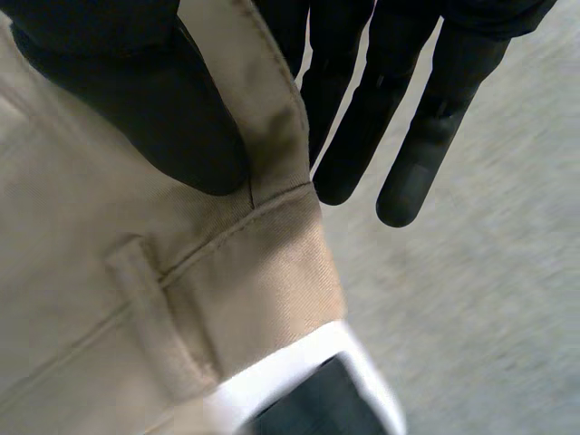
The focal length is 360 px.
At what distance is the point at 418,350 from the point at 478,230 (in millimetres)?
246

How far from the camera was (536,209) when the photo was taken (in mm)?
562

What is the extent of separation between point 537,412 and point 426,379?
179 millimetres

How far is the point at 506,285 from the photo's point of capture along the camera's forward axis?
592mm

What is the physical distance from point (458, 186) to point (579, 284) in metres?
0.24

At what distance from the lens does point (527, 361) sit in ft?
1.95

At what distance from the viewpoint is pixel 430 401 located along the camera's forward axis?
66.3 centimetres

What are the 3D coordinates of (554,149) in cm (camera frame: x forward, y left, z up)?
(54.7, -41.4, 10.1)

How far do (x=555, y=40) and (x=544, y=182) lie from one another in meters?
0.21

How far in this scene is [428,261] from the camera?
0.63 metres

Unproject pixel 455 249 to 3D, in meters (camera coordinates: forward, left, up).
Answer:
(0.611, -0.290, -0.060)

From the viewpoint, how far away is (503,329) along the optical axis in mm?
604

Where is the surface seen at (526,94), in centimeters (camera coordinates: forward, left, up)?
(55.1, -37.3, 18.7)

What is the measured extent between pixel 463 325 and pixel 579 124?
36.7 centimetres

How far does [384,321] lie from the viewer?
2.202ft

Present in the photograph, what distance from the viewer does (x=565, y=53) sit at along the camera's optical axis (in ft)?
1.73

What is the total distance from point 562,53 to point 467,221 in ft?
0.93

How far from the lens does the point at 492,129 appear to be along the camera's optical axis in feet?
1.87
